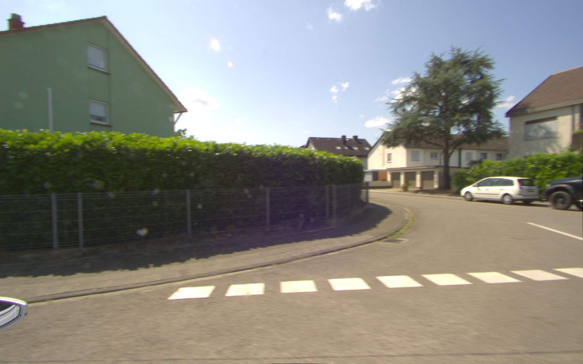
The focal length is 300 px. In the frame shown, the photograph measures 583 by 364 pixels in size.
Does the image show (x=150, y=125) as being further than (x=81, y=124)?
Yes

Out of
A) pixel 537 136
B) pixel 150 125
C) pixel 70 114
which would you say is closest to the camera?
pixel 70 114

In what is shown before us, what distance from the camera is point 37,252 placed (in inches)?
223

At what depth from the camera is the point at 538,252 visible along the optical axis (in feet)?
19.9

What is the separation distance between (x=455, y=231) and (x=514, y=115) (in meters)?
23.1

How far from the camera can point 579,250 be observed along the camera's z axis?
618cm

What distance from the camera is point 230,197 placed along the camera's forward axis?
802cm

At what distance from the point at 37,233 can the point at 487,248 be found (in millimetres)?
9419

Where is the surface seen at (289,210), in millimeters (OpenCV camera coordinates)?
(-67, 656, 9028)

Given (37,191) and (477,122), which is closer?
(37,191)

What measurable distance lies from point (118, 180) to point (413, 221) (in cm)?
980

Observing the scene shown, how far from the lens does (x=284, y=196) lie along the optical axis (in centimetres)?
876

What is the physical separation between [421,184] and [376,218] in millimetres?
27031

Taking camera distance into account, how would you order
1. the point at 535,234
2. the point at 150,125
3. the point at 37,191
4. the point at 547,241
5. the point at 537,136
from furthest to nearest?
the point at 537,136 → the point at 150,125 → the point at 535,234 → the point at 547,241 → the point at 37,191

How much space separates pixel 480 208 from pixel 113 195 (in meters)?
15.8

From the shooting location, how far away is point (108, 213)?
626 cm

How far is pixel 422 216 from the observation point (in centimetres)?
1253

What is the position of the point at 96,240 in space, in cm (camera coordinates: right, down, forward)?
(-410, 106, 626)

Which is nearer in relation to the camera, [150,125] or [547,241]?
[547,241]

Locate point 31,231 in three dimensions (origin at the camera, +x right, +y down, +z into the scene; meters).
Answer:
(-5.17, 0.84, 5.92)

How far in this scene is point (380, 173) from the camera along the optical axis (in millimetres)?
46071

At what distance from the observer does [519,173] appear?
781 inches

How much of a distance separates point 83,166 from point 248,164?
3.76 m
